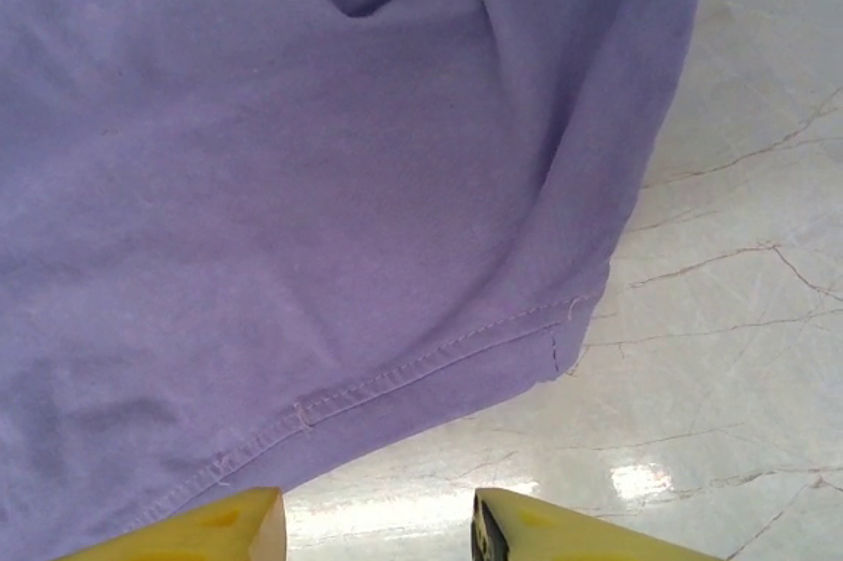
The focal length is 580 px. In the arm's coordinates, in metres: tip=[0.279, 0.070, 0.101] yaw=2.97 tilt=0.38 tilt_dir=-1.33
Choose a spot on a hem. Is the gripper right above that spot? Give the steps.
Hem: pixel (389, 380)
Going straight down, the gripper lands at: (422, 381)
Gap right in the picture ≈ -0.010 m
Gap up in the picture ≈ 0.000 m
Picture right, in the arm's axes = (cos(yaw), sin(yaw)) = (cos(2.97), sin(2.97)) = (-0.985, 0.171)
Picture up, in the arm's axes = (-sin(yaw), cos(yaw)) = (-0.171, -0.985)
Move = gap right · picture right + gap up · picture up = -0.010 · (-0.985, 0.171) + 0.000 · (-0.171, -0.985) = (0.010, -0.002) m
Target = tip + move = (0.279, 0.070) + (0.010, -0.002) = (0.289, 0.068) m
Length of the move = √(0.010² + (-0.002)²) = 0.010 m
Lined up (within 0.02 m)? 0.010 < 0.02, so yes
